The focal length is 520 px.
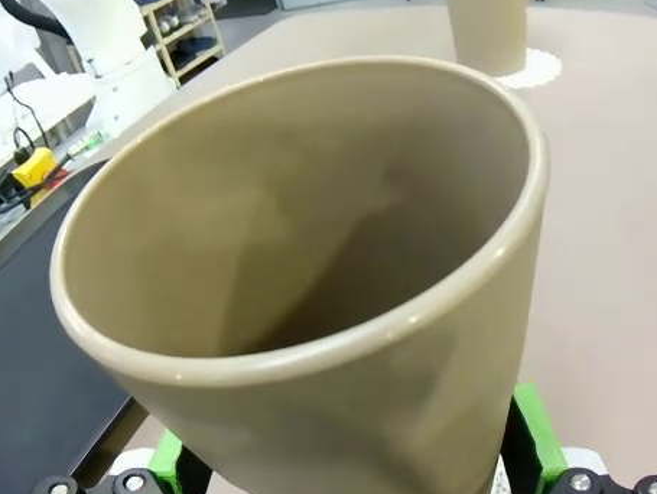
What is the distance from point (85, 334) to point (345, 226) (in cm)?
7.6

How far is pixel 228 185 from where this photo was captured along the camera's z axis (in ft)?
0.375

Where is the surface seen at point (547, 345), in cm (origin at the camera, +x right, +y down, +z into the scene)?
(10.1, 4.6, 22.4)

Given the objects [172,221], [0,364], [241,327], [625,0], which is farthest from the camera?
[625,0]

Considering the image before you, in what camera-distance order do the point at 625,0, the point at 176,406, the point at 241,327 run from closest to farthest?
the point at 176,406, the point at 241,327, the point at 625,0

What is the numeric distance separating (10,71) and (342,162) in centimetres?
115.4

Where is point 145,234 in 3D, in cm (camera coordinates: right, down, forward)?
(-3.7, -0.2, 10.0)

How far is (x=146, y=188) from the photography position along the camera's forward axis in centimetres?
10.0

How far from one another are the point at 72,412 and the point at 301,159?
222 mm

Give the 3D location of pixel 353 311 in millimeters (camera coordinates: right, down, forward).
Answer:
(7, 18, 145)

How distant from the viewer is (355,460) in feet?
0.233

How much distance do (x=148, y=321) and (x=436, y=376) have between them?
0.061 meters

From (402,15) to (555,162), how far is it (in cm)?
40.1

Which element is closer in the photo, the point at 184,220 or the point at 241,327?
the point at 184,220

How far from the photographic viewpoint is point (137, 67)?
0.705 m

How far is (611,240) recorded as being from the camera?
26.3 cm

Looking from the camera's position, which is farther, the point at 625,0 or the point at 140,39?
the point at 625,0

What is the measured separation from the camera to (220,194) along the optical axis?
114 millimetres

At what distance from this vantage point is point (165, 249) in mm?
106

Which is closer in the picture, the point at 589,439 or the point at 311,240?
the point at 311,240

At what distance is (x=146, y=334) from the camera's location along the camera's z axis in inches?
3.83

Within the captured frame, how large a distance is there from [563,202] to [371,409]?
0.274 m

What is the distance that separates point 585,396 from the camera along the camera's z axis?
20.0 centimetres
